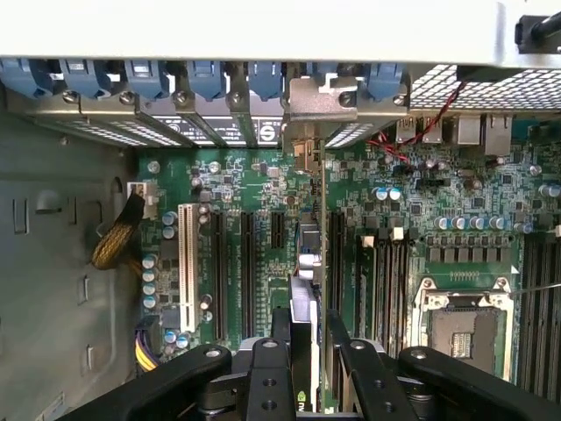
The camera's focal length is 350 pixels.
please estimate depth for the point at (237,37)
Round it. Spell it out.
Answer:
nine centimetres
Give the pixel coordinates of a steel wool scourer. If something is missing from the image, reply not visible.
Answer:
not visible
